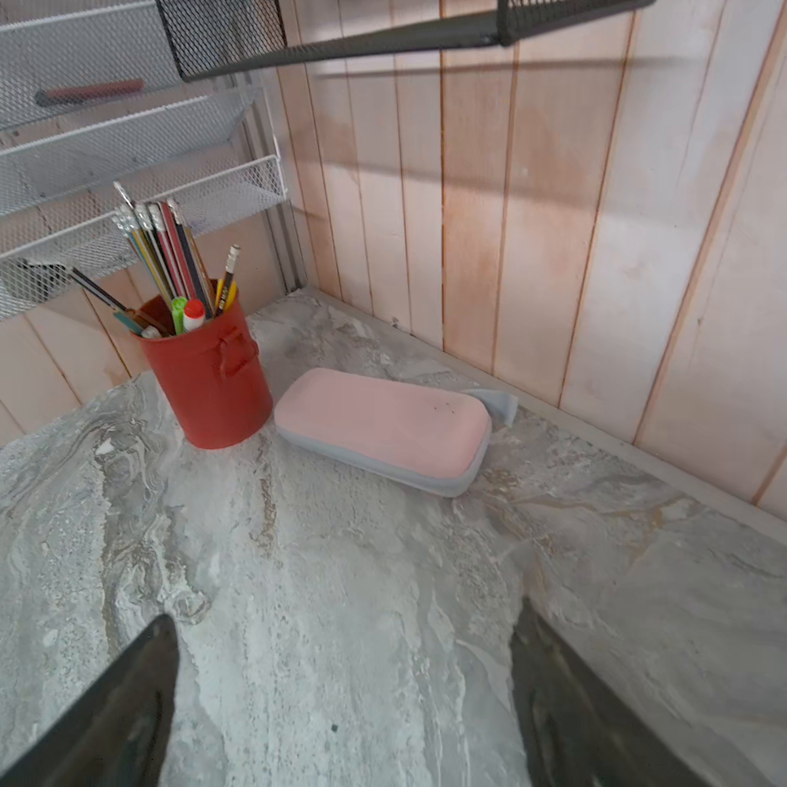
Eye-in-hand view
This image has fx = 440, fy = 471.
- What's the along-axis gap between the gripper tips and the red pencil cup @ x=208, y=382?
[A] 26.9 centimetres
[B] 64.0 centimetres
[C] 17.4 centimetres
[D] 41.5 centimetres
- A
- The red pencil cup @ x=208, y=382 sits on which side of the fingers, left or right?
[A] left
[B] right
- A
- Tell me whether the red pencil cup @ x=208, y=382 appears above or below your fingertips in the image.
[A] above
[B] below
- A
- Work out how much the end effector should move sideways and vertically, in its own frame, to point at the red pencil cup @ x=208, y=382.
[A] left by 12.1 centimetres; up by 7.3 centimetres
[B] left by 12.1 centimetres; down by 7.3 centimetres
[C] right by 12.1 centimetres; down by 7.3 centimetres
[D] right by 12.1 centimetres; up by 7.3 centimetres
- B
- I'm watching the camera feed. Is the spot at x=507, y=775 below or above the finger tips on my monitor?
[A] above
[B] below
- B
